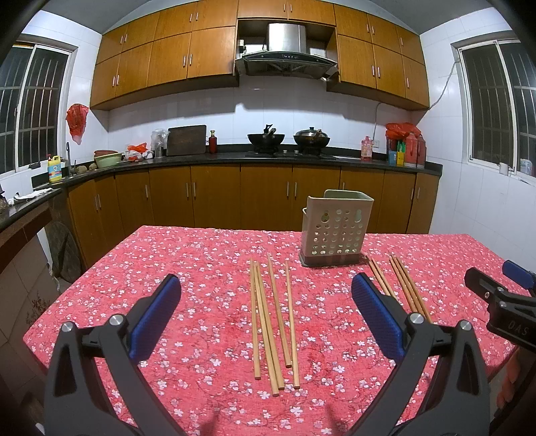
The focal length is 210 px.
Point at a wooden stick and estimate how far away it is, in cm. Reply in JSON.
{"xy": [289, 292], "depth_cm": 32.1}
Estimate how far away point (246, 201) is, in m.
1.545
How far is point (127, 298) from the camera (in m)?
0.271
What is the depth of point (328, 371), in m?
0.183
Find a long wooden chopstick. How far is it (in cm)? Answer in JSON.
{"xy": [252, 267], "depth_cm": 39.7}
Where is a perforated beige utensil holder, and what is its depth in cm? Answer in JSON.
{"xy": [335, 220], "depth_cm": 37.0}
